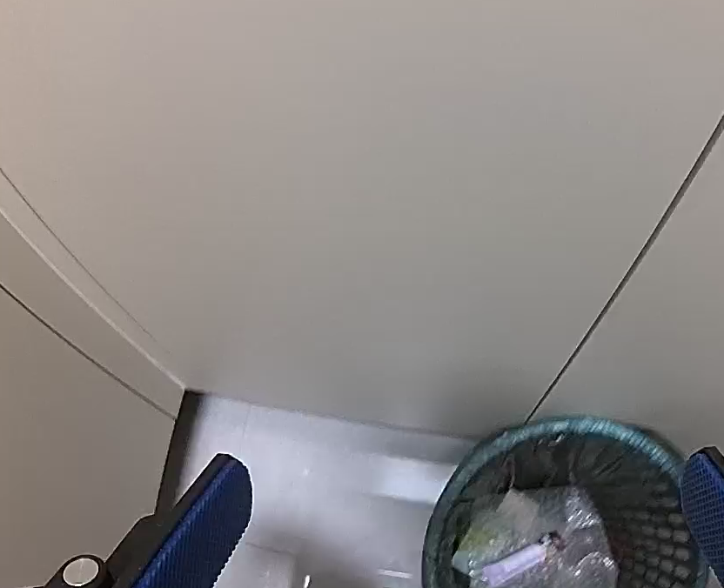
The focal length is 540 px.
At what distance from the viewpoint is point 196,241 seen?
0.327 meters

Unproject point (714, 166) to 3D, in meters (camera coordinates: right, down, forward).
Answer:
(0.136, -0.053, 0.173)

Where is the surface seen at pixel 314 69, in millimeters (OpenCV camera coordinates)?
(-20, -83, 187)

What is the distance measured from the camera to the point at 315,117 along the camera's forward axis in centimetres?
21.0

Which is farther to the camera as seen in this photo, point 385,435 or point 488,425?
point 385,435

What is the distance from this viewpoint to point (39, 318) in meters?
0.412

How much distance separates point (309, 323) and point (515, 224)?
0.667ft

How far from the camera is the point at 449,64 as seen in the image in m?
0.172

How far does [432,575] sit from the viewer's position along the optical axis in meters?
0.422

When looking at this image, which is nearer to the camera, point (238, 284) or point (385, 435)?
point (238, 284)

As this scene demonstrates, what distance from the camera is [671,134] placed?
16.8cm

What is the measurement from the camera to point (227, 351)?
51.5cm

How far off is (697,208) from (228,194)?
0.746ft

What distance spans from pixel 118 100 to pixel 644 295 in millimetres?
289

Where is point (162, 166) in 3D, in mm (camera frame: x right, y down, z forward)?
(-106, -66, 262)

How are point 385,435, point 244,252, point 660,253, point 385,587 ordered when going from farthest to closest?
point 385,435, point 385,587, point 244,252, point 660,253

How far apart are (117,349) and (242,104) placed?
415mm

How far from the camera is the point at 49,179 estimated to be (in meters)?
0.293

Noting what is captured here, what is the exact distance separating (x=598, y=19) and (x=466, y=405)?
41.7 centimetres

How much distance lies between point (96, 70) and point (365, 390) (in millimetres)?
399

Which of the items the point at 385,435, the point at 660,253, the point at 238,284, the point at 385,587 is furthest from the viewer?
the point at 385,435

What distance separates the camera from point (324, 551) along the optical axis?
0.676 metres

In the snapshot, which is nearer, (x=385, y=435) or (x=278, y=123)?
(x=278, y=123)
